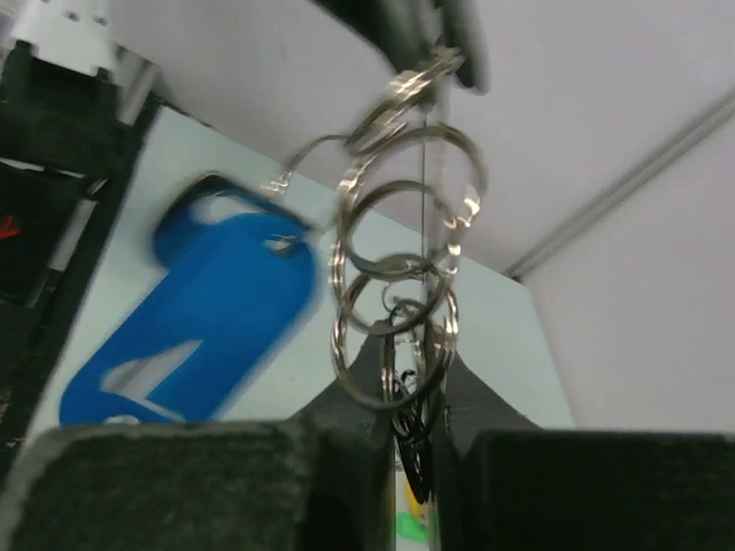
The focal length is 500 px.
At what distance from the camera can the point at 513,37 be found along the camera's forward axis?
2.154 ft

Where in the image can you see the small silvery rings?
(407, 230)

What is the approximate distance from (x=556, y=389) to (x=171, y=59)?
29.76 inches

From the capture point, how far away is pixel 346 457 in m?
0.04

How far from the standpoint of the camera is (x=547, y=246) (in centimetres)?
94.8

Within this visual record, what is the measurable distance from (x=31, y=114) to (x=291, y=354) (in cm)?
29.9

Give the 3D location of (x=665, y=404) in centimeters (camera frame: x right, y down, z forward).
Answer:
(43.0, 18.7, 67.0)

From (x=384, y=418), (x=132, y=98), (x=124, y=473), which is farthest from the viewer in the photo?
(x=132, y=98)

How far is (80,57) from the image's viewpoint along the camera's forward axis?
1.203ft

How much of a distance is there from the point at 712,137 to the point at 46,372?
3.034 feet

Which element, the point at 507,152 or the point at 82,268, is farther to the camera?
the point at 507,152

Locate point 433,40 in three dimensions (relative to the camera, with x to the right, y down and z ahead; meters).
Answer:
(0.015, -0.053, 0.110)

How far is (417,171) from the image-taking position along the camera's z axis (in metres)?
0.83

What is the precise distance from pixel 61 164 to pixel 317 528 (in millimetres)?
418

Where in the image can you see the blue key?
(200, 333)

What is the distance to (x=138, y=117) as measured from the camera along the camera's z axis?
614 mm

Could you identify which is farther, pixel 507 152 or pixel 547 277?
pixel 547 277

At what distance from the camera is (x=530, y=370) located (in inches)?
30.92

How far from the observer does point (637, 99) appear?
0.73m
